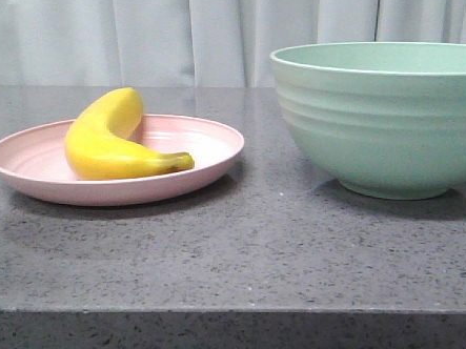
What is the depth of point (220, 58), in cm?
81.4
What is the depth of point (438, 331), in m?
0.254
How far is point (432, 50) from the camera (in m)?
0.458
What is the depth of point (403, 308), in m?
0.251
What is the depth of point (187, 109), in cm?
85.1
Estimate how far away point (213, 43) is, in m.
0.802
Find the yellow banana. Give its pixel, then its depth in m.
(98, 145), 0.358 m
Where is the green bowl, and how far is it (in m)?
(382, 120), 0.308 m
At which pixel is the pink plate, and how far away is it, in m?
(35, 163), 0.441 m
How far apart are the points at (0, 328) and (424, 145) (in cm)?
25.5
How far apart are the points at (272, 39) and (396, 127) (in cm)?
55.2
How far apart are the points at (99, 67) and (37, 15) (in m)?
0.116
